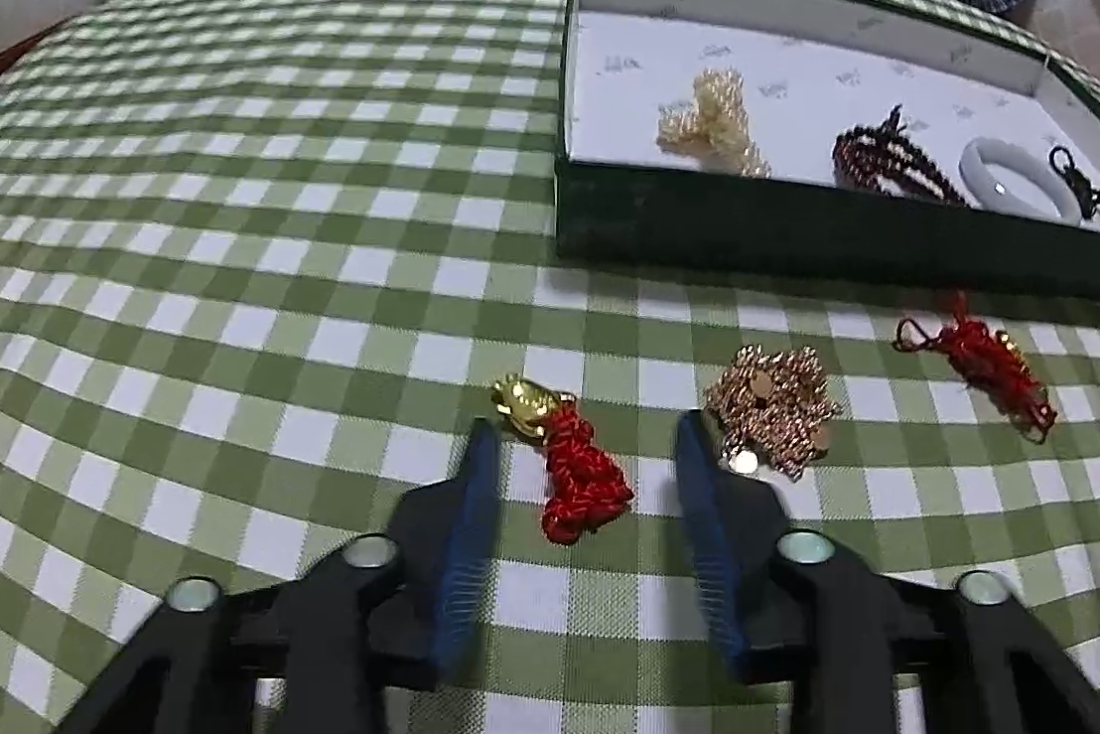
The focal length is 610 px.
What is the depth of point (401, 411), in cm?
13.9
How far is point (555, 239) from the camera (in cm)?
17.5
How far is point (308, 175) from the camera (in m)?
0.201
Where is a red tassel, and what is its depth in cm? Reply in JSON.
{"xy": [589, 481], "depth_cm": 12.5}
